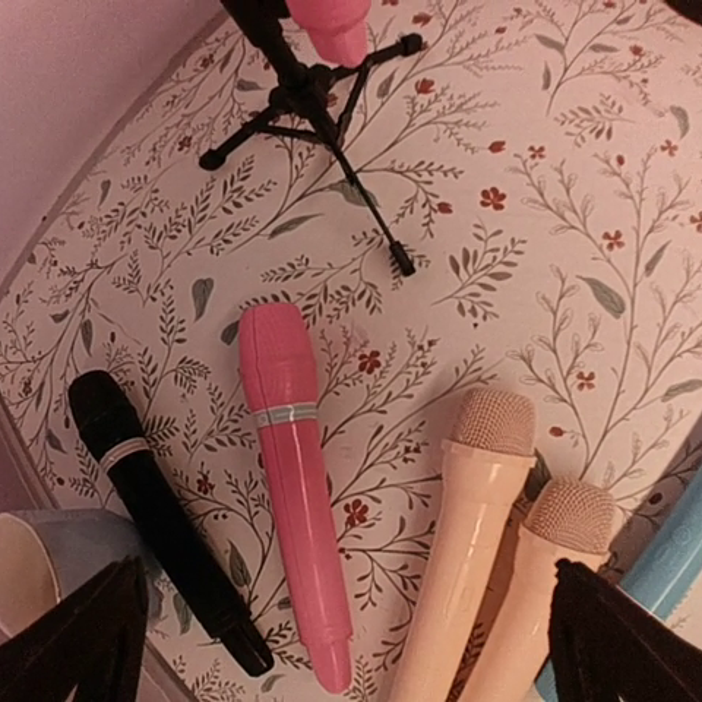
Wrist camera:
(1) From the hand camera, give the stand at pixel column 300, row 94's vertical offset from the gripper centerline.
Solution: 10.4 cm up
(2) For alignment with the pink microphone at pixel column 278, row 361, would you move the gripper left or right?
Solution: left
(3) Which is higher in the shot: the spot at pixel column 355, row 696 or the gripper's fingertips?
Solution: the gripper's fingertips
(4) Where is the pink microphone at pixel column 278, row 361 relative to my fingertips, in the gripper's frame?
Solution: 3.7 cm left, 3.8 cm down and 17.9 cm forward
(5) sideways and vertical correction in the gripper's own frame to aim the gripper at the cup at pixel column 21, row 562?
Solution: 20.6 cm left and 14.6 cm down
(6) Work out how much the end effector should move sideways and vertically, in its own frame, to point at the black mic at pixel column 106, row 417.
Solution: 16.2 cm left and 9.0 cm down
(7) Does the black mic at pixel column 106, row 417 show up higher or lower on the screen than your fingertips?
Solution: higher
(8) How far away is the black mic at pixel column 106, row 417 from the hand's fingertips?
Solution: around 26.9 cm
